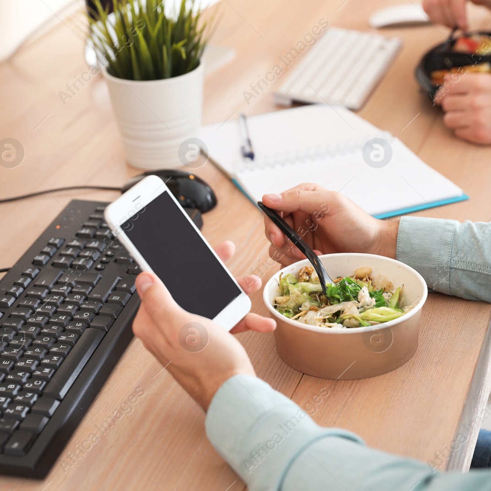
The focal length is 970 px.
What does the paper salad bowl measure across?
1. 8.6 centimeters
2. 5.9 centimeters
3. 18.3 centimeters
4. 12.5 centimeters
4
Length of the white smartphone (longest side)?
1. 24.8 centimeters
2. 14.2 centimeters
2
The white keyboard at x=340, y=68 and the paper salad bowl: which is further from the camera?
1. the paper salad bowl
2. the white keyboard
2
Which is at a greater distance from the camera, the open notebook or the white smartphone?
1. the white smartphone
2. the open notebook
2
